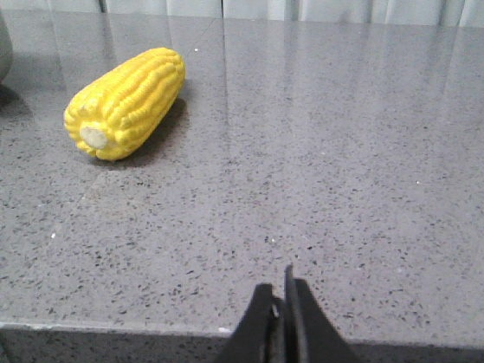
> To aim at the corn at pixel (110, 117), must I shift up or down in what my camera sees?
A. down
B. up
B. up
> Q: lateral offset of the corn at pixel (110, 117) from the end effector's fingertips.
A. right: 10.8 cm
B. left: 10.8 cm
B. left: 10.8 cm
> how far forward must the claw go to be level with the corn at pixel (110, 117)
A. 32.1 cm
B. 17.2 cm
B. 17.2 cm
